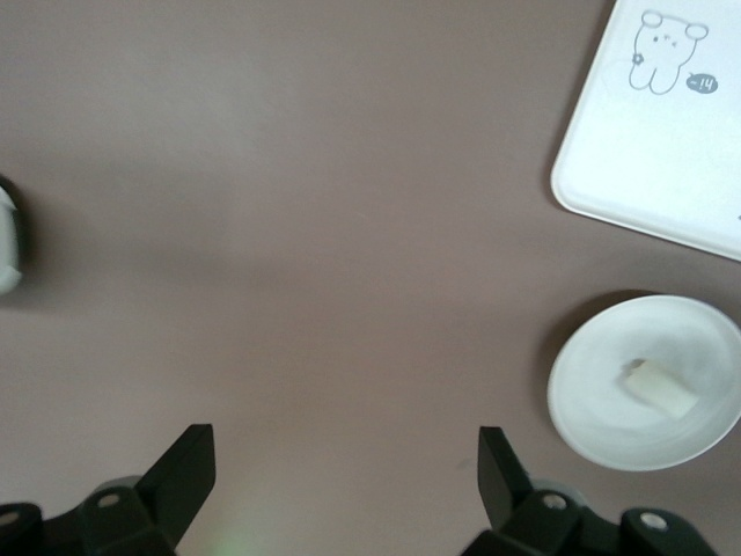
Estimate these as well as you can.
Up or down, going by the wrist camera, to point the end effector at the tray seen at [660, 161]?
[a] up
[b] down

a

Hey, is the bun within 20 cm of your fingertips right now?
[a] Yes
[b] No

b

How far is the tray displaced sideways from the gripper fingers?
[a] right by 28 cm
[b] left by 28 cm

a

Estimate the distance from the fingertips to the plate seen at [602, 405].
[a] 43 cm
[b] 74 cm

a

